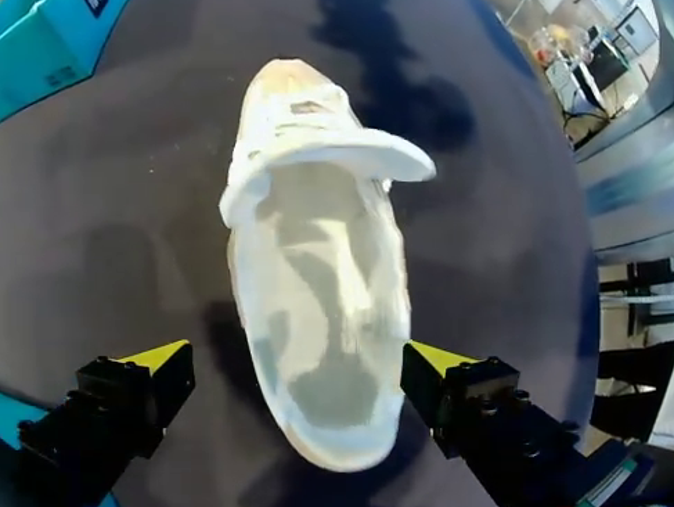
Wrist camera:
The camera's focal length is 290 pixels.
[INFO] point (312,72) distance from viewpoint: 188 millimeters
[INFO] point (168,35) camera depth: 242 millimeters
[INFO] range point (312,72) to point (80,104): 290 millimeters
